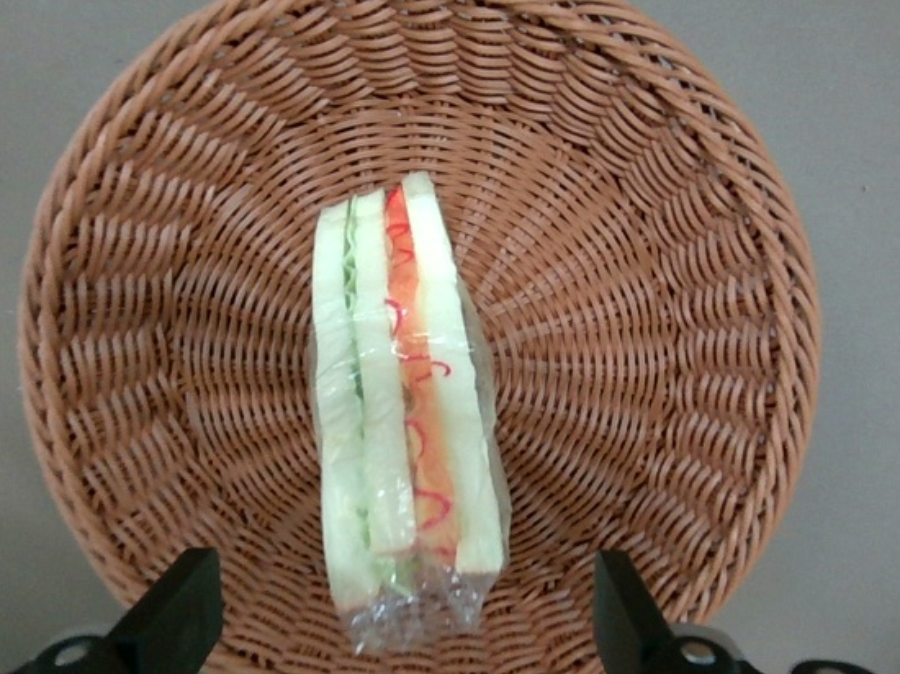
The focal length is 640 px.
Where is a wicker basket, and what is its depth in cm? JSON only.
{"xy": [635, 262], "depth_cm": 26.5}
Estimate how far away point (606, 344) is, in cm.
26.7
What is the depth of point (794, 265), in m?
0.22
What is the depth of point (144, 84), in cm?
21.6
